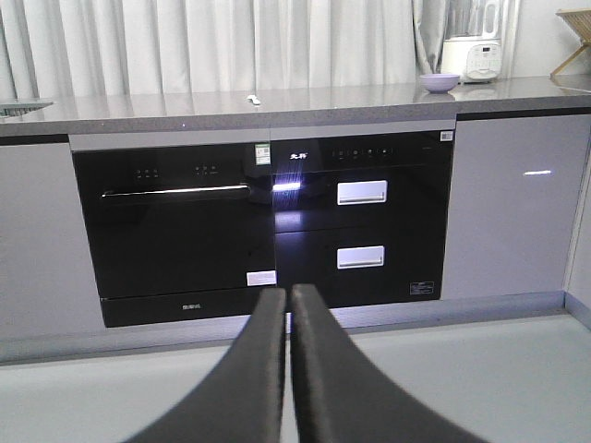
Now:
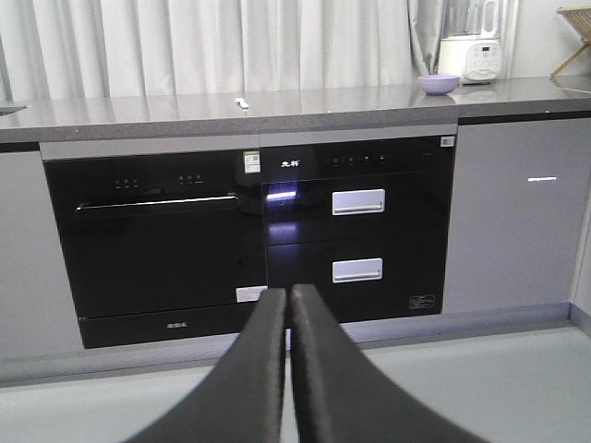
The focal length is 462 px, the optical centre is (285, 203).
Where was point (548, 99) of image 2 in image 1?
[543, 96]
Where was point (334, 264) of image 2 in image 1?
[339, 251]
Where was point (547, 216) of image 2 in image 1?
[542, 208]
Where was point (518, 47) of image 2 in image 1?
[519, 48]
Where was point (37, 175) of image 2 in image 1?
[66, 165]
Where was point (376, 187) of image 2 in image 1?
[379, 179]
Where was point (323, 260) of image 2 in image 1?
[328, 248]
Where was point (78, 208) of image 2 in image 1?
[103, 195]
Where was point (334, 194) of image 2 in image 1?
[339, 185]
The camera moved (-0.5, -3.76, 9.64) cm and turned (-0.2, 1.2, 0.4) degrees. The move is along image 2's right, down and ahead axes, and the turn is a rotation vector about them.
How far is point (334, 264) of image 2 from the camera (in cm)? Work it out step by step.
Match in image 1: (339, 251)
Lens distortion: small
Corrected for the turn = (339, 251) rotated by (0.2, -1.2, -0.4) degrees = (330, 249)
Disparity in y = 249 - 264 = -15 px
Pixels from centre = 249 - 203 = 46 px
Depth = (focal length × move down - pixels from centre × move ahead) / disparity = (462 × (-3.76) - 46 × 9.64) / (-15) = (-1737.12 - 443.44) / (-15) = -2180.56 / (-15) = 145.4 cm
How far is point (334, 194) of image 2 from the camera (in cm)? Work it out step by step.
Match in image 1: (339, 185)
Lens distortion: small
Corrected for the turn = (339, 185) rotated by (0.2, -1.2, -0.4) degrees = (329, 183)
Disparity in y = 183 - 194 = -11 px
Pixels from centre = 183 - 203 = -20 px
Depth = (focal length × move down - pixels from centre × move ahead) / disparity = (462 × (-3.76) - (-20) × 9.64) / (-11) = (-1737.12 - (-192.8)) / (-11) = -1544.32 / (-11) = 140.4 cm
